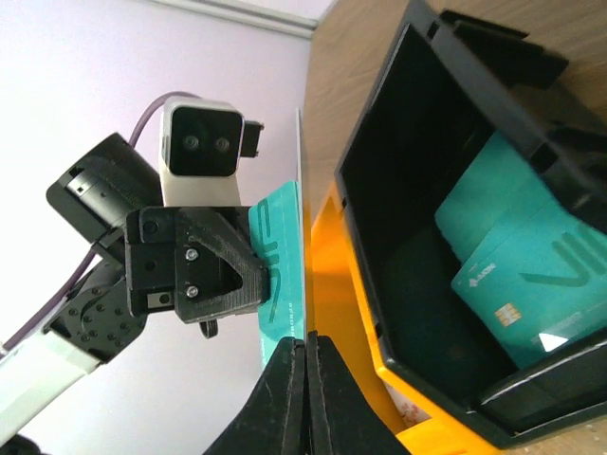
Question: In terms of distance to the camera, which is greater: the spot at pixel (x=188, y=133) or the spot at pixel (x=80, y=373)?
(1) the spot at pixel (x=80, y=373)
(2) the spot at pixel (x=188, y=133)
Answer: (1)

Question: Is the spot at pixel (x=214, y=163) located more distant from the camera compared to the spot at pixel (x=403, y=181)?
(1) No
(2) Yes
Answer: (1)

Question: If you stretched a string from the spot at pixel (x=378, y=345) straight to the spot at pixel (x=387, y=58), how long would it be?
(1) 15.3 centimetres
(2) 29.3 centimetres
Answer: (1)

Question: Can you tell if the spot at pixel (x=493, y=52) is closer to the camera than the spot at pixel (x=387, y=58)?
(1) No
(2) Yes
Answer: (2)

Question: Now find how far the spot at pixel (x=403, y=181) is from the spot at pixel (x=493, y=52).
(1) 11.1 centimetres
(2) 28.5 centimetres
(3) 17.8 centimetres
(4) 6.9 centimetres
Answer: (1)

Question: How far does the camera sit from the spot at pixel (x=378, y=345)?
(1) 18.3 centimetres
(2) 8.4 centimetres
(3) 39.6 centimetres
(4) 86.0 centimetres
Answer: (1)

